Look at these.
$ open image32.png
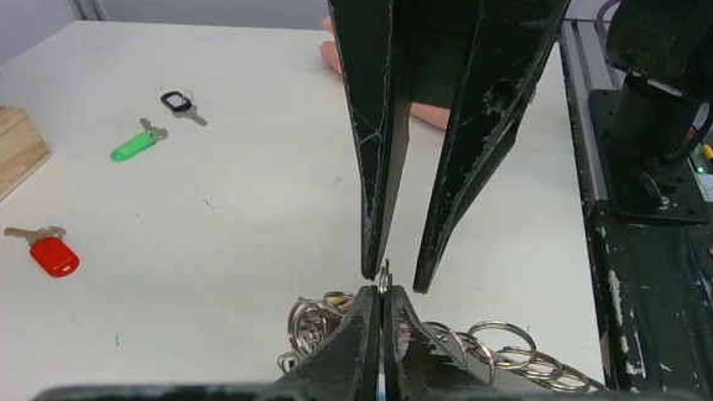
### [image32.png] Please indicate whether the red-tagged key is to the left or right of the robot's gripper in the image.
Left

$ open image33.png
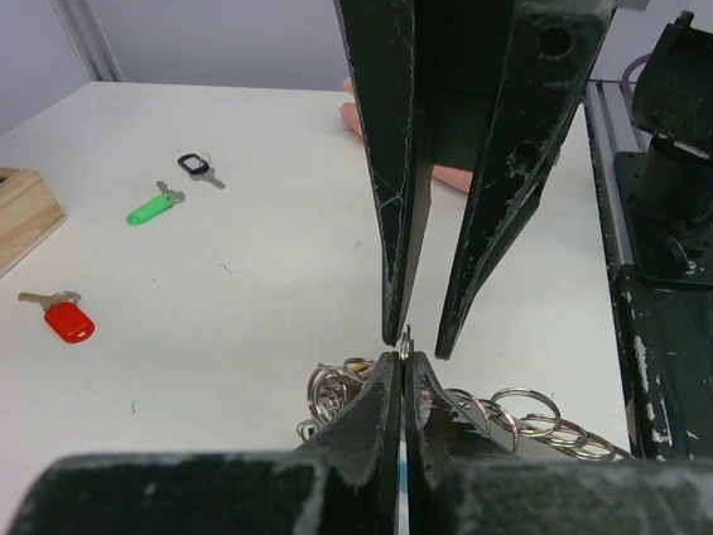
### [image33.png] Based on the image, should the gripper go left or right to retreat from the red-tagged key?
Right

